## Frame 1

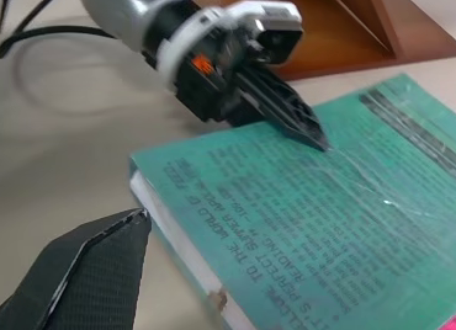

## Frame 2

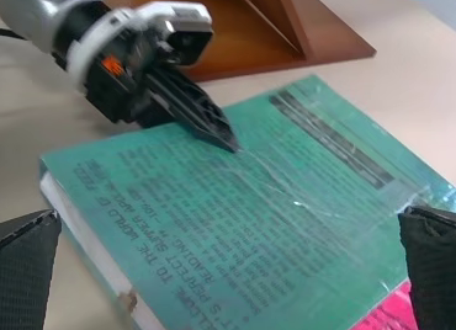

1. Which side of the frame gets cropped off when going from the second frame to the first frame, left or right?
right
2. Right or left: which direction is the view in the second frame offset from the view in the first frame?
right
